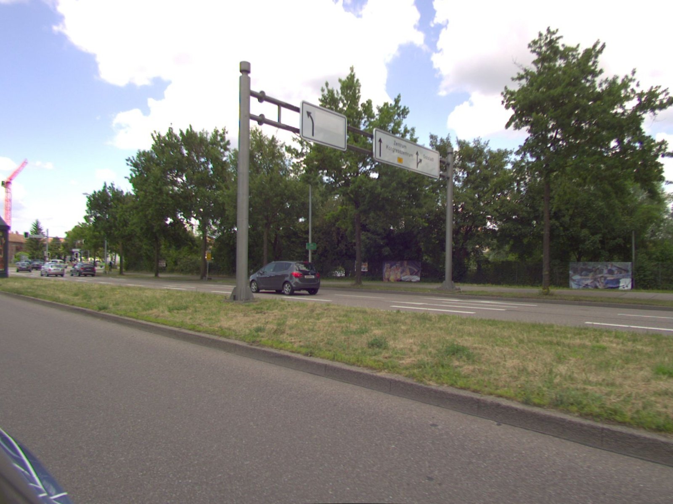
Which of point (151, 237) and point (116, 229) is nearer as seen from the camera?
point (151, 237)

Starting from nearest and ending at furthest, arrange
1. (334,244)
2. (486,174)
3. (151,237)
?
(486,174) < (334,244) < (151,237)

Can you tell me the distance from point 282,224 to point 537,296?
2222 centimetres

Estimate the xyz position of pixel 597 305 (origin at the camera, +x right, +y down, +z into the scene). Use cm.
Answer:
(966, 195, 1508)

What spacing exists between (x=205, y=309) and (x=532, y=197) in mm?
22951

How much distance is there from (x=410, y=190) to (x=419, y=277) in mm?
10090

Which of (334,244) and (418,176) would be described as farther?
(334,244)

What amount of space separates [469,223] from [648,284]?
11856mm

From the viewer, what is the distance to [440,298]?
64.5 feet

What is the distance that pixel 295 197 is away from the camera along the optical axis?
29.9 meters

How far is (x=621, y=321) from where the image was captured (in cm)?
1014

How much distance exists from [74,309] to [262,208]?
20873mm

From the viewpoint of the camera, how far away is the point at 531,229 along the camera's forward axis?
26.5 meters

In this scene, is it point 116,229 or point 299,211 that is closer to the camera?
point 299,211

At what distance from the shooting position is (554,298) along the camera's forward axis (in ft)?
55.4

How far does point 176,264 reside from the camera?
5477 cm

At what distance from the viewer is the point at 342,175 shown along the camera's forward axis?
22.4 m

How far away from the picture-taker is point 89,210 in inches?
2040

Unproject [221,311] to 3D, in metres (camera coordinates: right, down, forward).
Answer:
(-2.94, 1.47, 10.93)

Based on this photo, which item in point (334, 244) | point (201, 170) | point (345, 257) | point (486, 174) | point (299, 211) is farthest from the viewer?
point (201, 170)

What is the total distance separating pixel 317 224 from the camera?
3610 cm

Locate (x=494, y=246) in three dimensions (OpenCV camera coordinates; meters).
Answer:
(10.70, -0.34, 27.84)

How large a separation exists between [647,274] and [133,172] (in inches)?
1576
